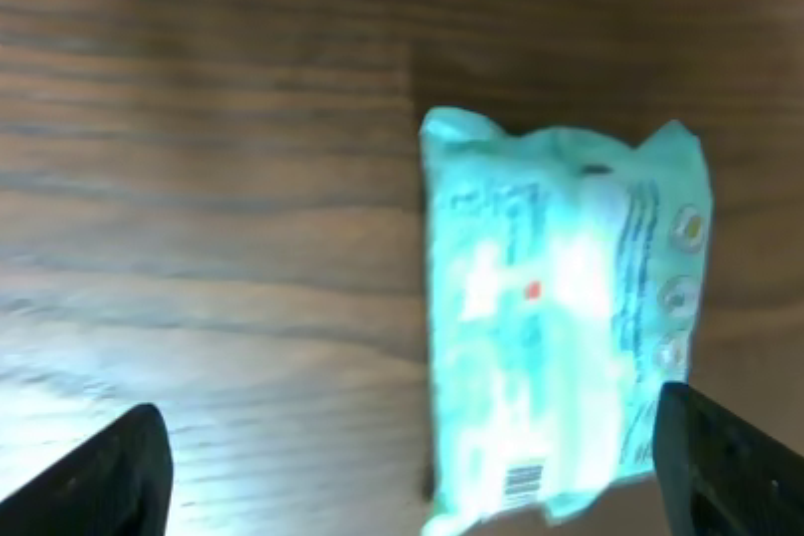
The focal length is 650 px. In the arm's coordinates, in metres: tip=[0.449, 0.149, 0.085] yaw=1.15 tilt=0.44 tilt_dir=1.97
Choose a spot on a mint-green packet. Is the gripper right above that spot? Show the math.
Mint-green packet: pixel (568, 210)
Spot straight below the gripper: (296, 304)
Gap right in the image ≈ 0.065 m
Gap up in the image ≈ 0.029 m
Image right, in the arm's axes = (cos(yaw), sin(yaw)) = (cos(1.15), sin(1.15)) = (0.408, 0.913)
Image up, in the arm's axes = (-sin(yaw), cos(yaw)) = (-0.913, 0.408)
Move = gap right × image right + gap up × image up = 0.065 × (0.408, 0.913) + 0.029 × (-0.913, 0.408) = (0.000, 0.071) m
Goal = tip + move = (0.449, 0.149) + (0.000, 0.071) = (0.449, 0.220) m
Length of the move = √(0.000² + 0.071²) = 0.071 m
Lined up (within 0.02 m)? 0.071 ≥ 0.02, so no
